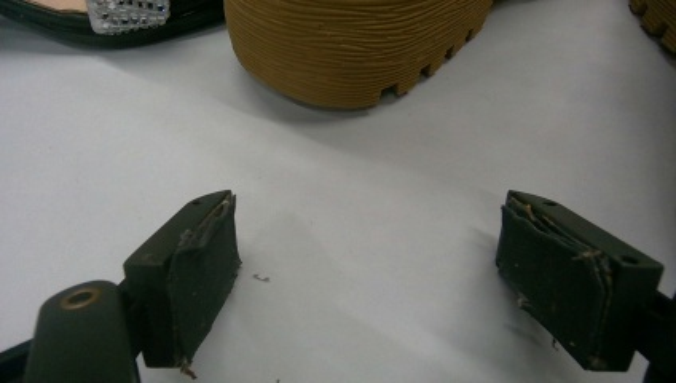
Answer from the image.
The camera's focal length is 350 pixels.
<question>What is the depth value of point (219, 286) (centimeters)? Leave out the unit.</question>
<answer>7.8</answer>
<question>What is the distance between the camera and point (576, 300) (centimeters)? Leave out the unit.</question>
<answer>6.4</answer>
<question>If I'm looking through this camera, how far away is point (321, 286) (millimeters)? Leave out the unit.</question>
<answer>101</answer>
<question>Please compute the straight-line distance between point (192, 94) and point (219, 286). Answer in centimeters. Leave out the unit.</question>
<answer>9.8</answer>
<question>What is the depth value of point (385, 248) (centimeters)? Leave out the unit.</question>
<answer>10.7</answer>
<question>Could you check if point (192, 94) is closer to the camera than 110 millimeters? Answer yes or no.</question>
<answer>No.</answer>
